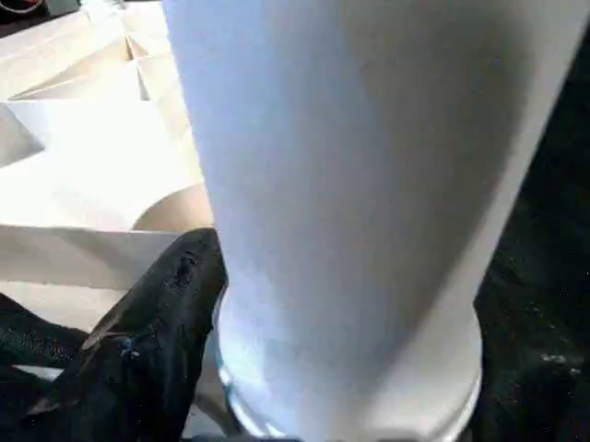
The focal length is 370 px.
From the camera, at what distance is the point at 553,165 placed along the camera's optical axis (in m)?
0.225

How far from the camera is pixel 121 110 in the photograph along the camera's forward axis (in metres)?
0.261

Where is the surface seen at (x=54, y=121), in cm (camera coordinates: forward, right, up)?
(26.7, -17.6, 7.6)

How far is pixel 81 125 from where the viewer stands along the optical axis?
0.265 m

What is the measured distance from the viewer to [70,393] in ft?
0.215

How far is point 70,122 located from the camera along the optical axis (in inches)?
10.47

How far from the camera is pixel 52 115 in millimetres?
266

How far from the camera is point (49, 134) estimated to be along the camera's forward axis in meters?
0.268

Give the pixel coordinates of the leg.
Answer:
(349, 184)

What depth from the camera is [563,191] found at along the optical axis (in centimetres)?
20.6
